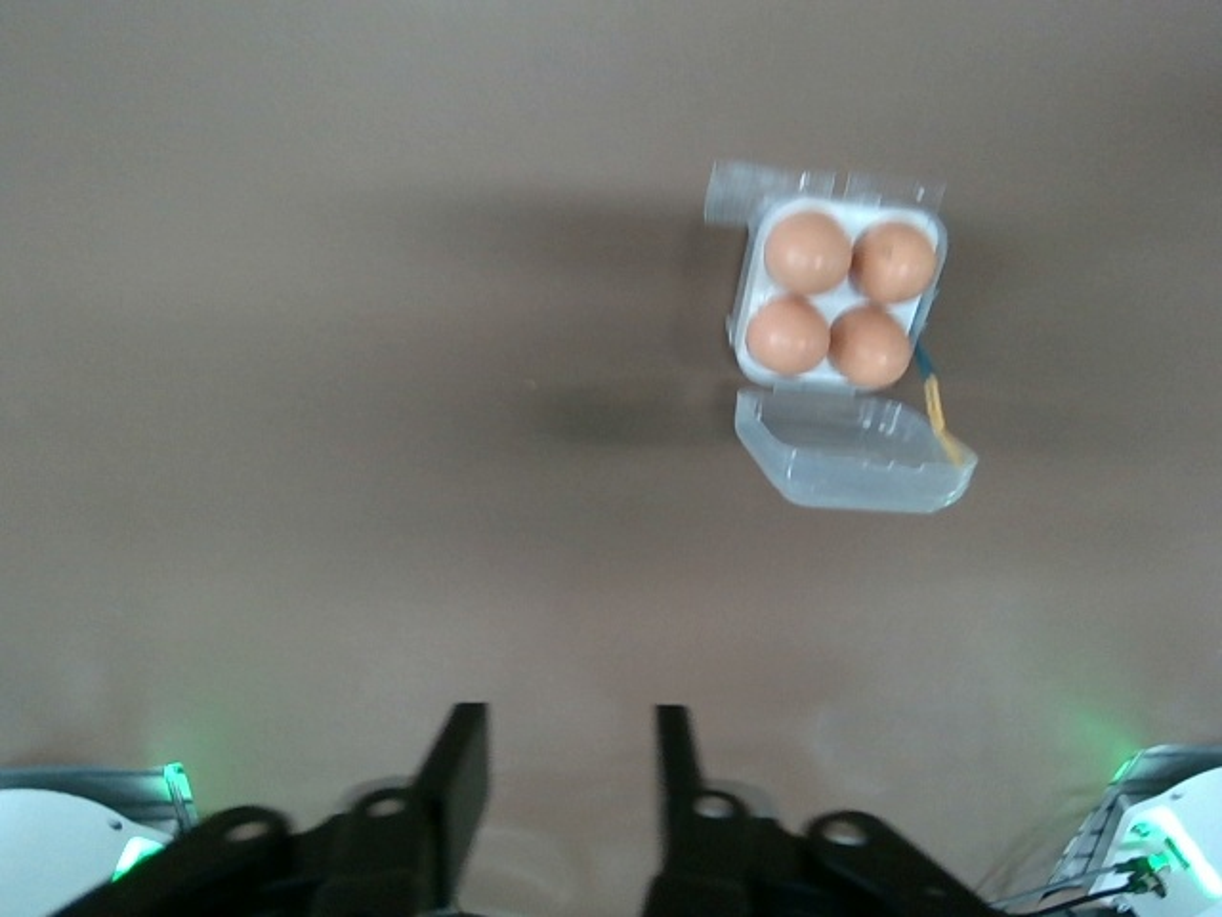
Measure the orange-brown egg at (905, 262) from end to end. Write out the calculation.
True span: about 4.0 cm
Endpoints: (854, 262), (936, 262)
Span in the image = 936 - 854 = 82 px
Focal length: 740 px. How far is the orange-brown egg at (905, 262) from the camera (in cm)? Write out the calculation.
Distance = focal length * true span / span in the image = 740 * 4.0 / 82 = 36.1 cm
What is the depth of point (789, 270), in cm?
37.0
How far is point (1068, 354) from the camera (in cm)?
46.3
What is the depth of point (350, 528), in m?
0.472
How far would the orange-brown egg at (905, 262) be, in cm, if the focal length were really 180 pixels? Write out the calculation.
Distance = focal length * true span / span in the image = 180 * 4.0 / 82 = 8.8 cm
